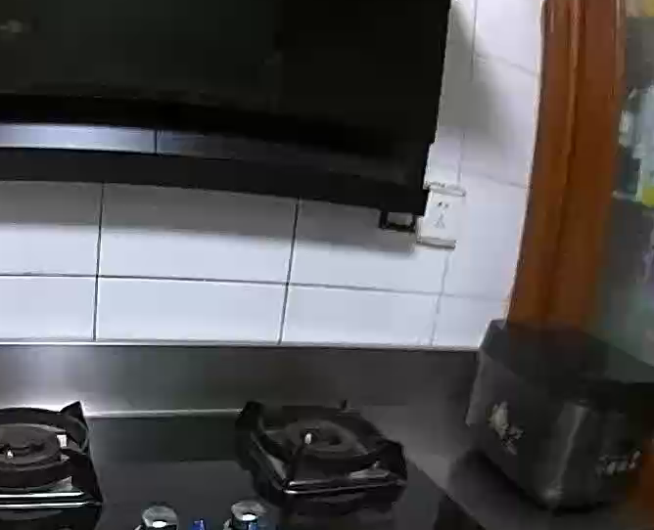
What's the camera's distance to the point at <393, 495> in m? A rough figure will do. Leave out the unit.
0.81
Of the two, the point at <608, 217> and the point at <175, 37>, which is closest to the camera?
point at <175, 37>
Could you estimate how far the point at <417, 425> is from the camera in m? A rough figure will do. Leave out the unit.
1.08
